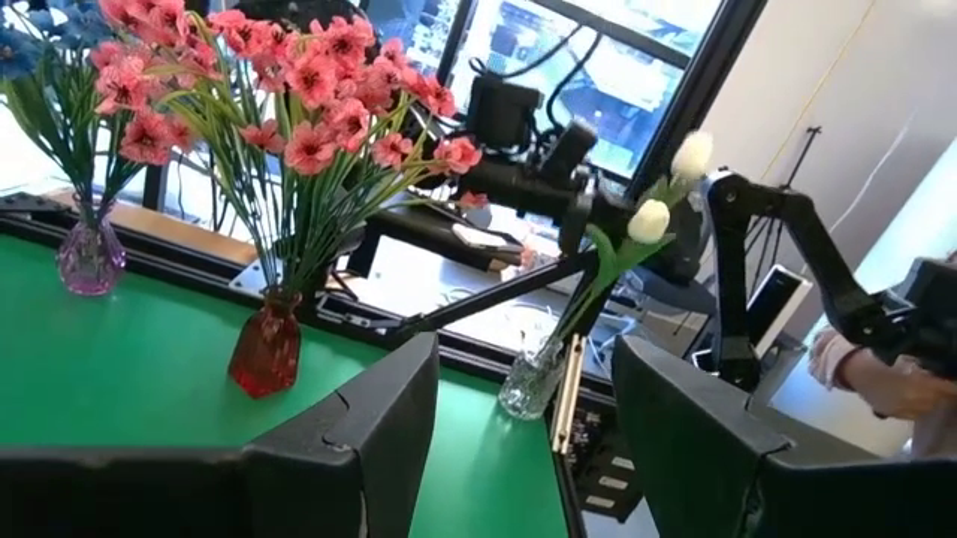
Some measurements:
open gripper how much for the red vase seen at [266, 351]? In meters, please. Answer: about 0.058 metres
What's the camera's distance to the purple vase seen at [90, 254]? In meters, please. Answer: about 0.518 metres
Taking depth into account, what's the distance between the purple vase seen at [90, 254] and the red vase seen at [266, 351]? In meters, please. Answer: about 0.232 metres
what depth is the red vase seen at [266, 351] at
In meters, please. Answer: about 0.485 metres
